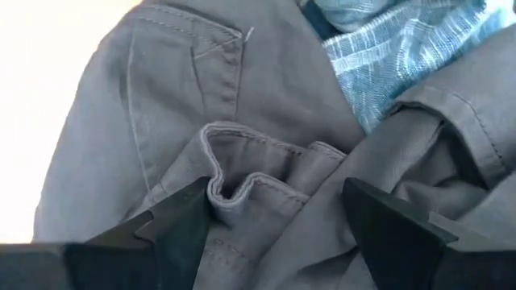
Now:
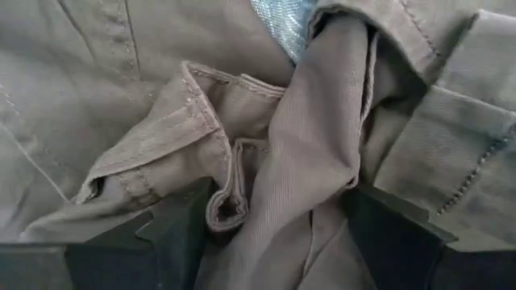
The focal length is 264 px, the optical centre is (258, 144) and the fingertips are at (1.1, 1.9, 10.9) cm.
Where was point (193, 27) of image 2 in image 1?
[291, 101]
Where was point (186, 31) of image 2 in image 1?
[285, 103]
